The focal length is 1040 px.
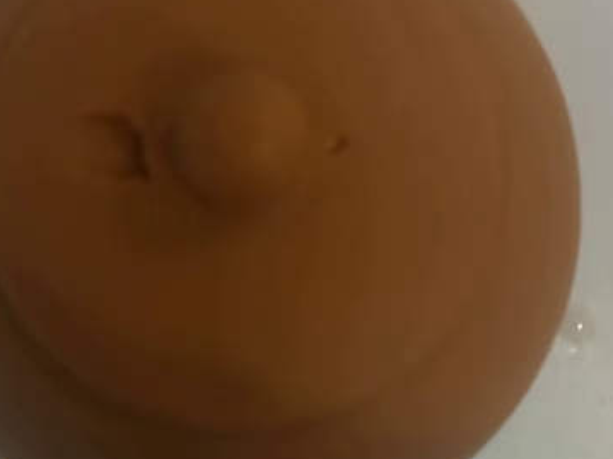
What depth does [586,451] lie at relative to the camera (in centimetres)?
19.7

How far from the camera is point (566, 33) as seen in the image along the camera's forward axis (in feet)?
0.58

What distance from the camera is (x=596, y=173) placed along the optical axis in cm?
18.3

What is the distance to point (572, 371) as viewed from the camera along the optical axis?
0.19 meters

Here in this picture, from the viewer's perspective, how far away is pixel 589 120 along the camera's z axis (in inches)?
7.13

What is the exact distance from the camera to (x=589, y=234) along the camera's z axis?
18.6 cm
